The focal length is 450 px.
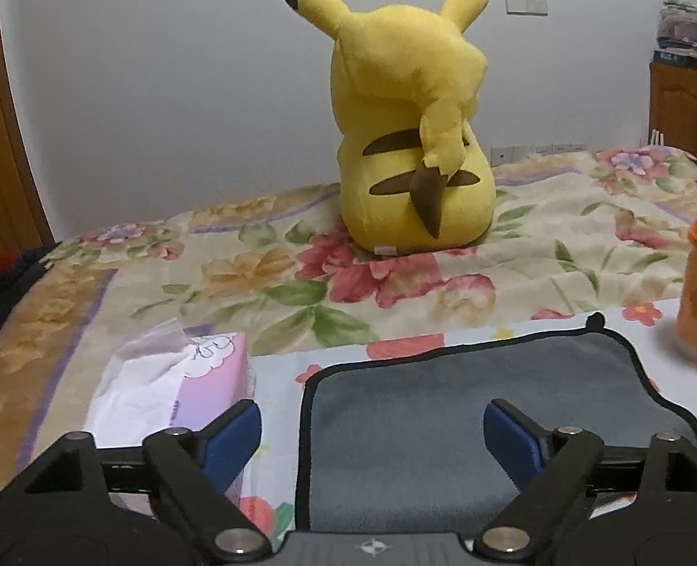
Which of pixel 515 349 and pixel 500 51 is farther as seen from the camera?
pixel 500 51

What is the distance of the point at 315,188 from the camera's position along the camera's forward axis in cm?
86.2

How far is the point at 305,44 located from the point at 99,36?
2.473 feet

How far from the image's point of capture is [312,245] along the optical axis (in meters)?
0.697

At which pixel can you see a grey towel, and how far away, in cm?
(469,399), 34.1 cm

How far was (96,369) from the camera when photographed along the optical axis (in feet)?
1.523

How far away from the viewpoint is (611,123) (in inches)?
60.72

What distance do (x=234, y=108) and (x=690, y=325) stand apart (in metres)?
1.476

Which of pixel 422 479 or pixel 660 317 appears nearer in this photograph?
pixel 422 479

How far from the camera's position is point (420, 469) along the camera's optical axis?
0.282 m

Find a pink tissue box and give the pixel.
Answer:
(177, 387)

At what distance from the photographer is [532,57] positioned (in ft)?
4.652

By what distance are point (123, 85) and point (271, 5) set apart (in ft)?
1.921

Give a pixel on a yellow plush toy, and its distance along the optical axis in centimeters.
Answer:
[414, 126], 56.6 centimeters

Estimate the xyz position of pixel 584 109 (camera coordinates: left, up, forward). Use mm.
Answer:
(-918, 698, 1516)

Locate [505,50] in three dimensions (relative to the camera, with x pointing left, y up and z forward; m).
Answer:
(-0.549, 0.848, 1.406)

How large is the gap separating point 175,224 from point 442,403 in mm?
674

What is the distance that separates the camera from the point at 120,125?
4.696ft

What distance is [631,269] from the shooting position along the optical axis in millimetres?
527

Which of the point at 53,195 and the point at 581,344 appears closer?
the point at 581,344
